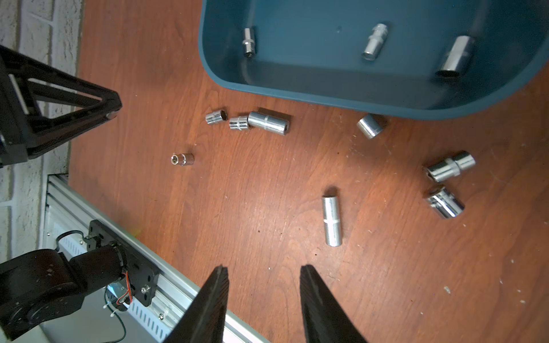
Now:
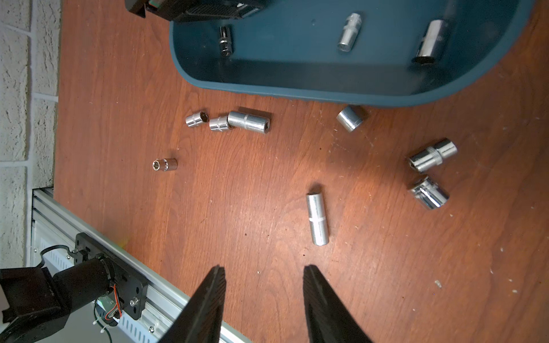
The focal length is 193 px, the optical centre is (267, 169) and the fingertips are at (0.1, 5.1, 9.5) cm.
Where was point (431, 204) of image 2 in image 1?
[446, 213]
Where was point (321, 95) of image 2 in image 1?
[342, 103]
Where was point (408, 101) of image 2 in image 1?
[429, 116]
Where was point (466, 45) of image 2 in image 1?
[491, 62]
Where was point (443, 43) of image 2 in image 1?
[468, 58]
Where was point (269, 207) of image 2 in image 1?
[283, 207]
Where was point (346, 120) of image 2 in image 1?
[367, 127]
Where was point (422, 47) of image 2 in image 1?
[447, 61]
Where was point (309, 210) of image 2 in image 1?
[324, 212]
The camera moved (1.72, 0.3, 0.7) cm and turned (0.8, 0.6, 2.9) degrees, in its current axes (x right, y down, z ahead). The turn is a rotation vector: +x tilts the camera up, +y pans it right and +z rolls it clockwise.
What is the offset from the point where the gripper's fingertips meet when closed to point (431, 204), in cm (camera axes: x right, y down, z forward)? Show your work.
In image 1: (446, 213)
Lens distortion: small
With the camera's turn undone = (446, 213) rotated by (-0.8, -0.6, -2.9) degrees = (445, 206)
Disparity in x = 445 - 431 = 14 px
Pixels from centre = 445 - 267 = 178 px
Depth = (focal length × move right - pixels from centre × move ahead) / disparity = (193 × 1.72 - 178 × 0.7) / 14 = (331.96 - 124.6) / 14 = 207.36 / 14 = 14.8 cm
Right of the camera ≈ 12.6 cm
Down from the camera ≈ 2.5 cm
From the fingertips = (right, down, depth) - fingertips = (12.6, 2.5, 14.8) - (0.1, 5.1, 9.5) = (12.5, -2.6, 5.3) cm
Between the fingers? no
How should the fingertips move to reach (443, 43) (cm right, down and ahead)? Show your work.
In image 1: (468, 58)
Lens distortion: small
With the camera's turn undone = (468, 58) rotated by (-0.8, -0.6, -2.9) degrees = (457, 53)
Disparity in x = 457 - 443 = 14 px
Pixels from centre = 457 - 267 = 190 px
Depth = (focal length × move right - pixels from centre × move ahead) / disparity = (193 × 1.72 - 190 × 0.7) / 14 = (331.96 - 133) / 14 = 198.96 / 14 = 14.2 cm
Right of the camera ≈ 13.0 cm
Down from the camera ≈ -8.7 cm
From the fingertips = (right, down, depth) - fingertips = (13.0, -8.7, 14.2) - (0.1, 5.1, 9.5) = (12.9, -13.8, 4.7) cm
Between the fingers? no
